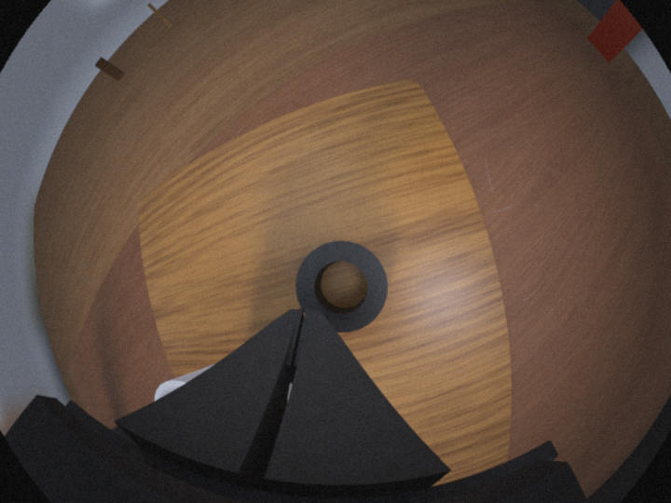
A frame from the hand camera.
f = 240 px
What depth would a depth sensor at the camera report for pixel (247, 279)? Tell me briefly. Pixel (247, 279) is at a depth of 17 centimeters.
How far is pixel (114, 112) from where the picture was taken? Tell me briefly. Relative to the camera, pixel (114, 112) sits at a depth of 116 centimeters.
From where this photo was taken, how far away is pixel (479, 169)? Tell me briefly. In this image, the depth of pixel (479, 169) is roughly 15 centimeters.
depth from camera for pixel (156, 224)
Tell me briefly. The estimated depth of pixel (156, 224) from the camera is 19 centimeters.
distance camera pixel (522, 308)
Tell me briefly. From the lens, pixel (522, 308) is about 14 centimeters away.
Range to pixel (192, 280)? Tell me briefly. Pixel (192, 280) has a depth from the camera of 18 centimeters.
Can you measure pixel (479, 169) to pixel (156, 224)? Tell me briefly. A straight line from pixel (479, 169) to pixel (156, 224) would be 29 centimeters long.
Along the viewing direction, how far away is pixel (173, 151)? Tell me briefly. The camera sees pixel (173, 151) at a depth of 96 centimeters.
